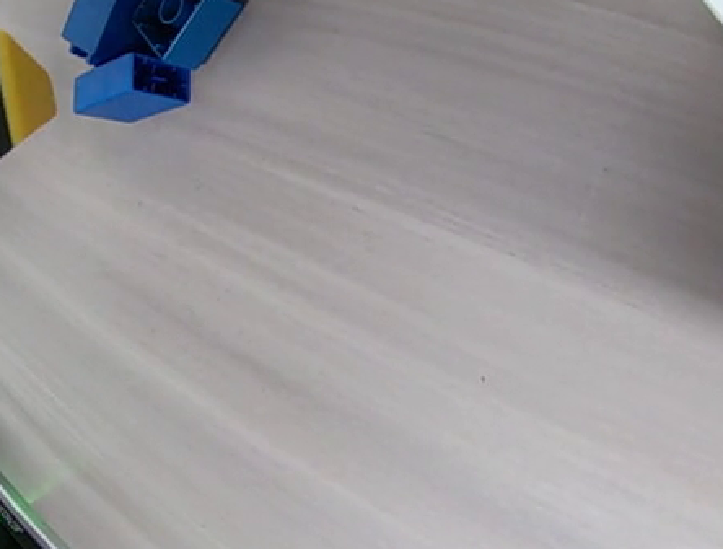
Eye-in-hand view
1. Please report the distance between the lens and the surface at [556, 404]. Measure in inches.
7.4 in
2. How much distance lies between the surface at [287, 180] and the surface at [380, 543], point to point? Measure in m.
0.127 m
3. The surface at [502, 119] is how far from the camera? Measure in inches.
7.7 in
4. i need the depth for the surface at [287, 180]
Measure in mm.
235 mm
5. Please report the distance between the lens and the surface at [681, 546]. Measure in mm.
169 mm
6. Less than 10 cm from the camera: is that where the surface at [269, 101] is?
No
